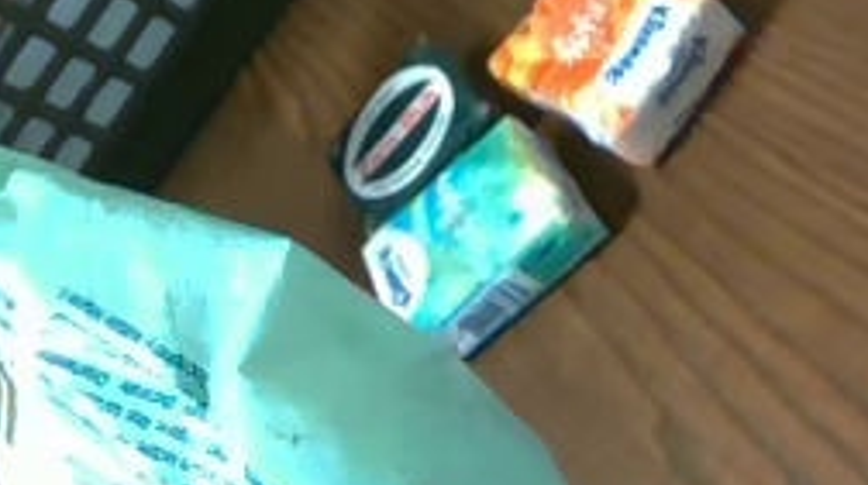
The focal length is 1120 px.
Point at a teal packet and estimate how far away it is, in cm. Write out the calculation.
Location: (483, 242)
Endpoints: (429, 185), (532, 300)
Span in the image = √((532 - 429)² + (300 - 185)²) = 154 px
True span ≈ 5.4 cm
Depth = focal length × true span / span in the image = 1120 × 5.4 / 154 = 39.3 cm
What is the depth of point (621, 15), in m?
0.355
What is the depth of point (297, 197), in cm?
49.1
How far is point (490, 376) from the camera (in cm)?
37.2
